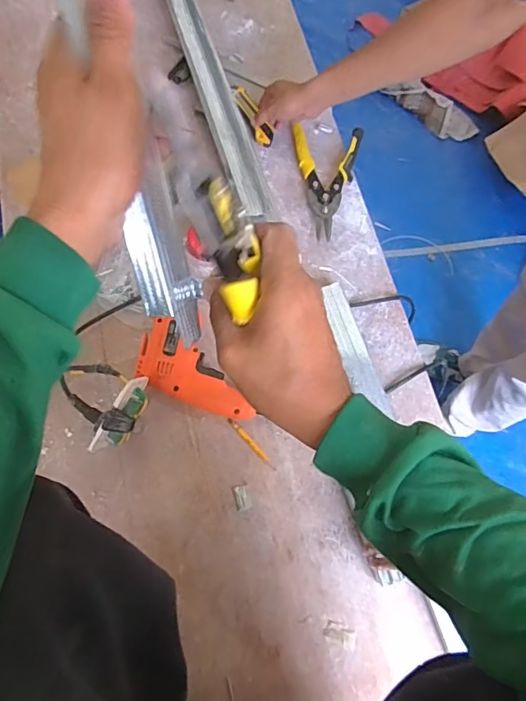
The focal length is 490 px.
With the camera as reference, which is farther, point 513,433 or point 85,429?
point 513,433

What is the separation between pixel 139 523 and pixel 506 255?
146.7cm

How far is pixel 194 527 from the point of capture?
0.674m

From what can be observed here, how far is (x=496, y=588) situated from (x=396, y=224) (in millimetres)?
1517

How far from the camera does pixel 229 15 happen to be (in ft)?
3.134

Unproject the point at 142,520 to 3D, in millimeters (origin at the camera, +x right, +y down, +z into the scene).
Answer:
(-163, 230, 667)

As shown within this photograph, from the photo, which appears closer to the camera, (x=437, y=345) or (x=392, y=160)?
(x=437, y=345)

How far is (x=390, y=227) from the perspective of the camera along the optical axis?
1654 millimetres

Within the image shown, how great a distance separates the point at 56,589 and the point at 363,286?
24.48 inches

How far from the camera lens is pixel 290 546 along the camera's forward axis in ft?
2.187

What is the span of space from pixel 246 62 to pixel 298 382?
2.692 feet

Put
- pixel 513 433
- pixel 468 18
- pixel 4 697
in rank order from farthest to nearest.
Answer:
1. pixel 513 433
2. pixel 468 18
3. pixel 4 697

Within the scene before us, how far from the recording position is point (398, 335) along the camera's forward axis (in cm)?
77.3

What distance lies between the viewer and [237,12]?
3.150 ft

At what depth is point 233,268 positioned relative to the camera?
0.312m

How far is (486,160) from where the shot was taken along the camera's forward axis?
1.667 meters

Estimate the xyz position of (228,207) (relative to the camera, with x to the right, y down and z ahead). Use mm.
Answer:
(-20, -84, 289)

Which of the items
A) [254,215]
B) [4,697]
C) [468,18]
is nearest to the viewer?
[4,697]

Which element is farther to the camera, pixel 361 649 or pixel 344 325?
pixel 344 325

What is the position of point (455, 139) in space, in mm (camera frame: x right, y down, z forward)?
(669, -736, 1716)

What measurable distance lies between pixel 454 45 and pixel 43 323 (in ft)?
2.084

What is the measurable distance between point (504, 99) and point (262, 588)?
69.56 inches

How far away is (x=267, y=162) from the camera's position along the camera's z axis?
86.5 cm
